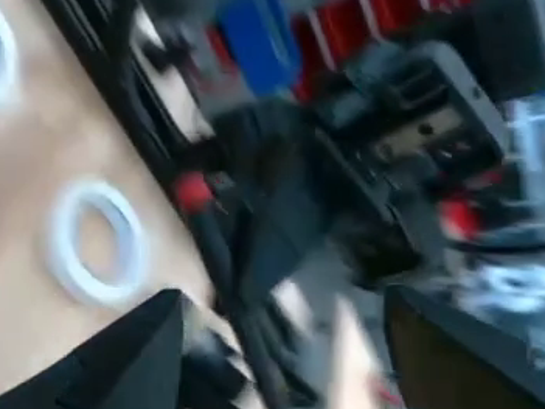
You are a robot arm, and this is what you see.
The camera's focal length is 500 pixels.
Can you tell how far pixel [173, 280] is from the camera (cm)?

Around 55.7 centimetres.

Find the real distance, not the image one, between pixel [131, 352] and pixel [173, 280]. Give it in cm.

roughly 50.1 centimetres

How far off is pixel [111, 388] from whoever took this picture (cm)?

Roughly 6.0 centimetres from the viewpoint.

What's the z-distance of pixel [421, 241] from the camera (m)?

It's roughly 0.267 metres from the lens.

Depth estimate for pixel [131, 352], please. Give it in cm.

Looks like 7.0 centimetres.

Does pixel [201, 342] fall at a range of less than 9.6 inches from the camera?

Nope.

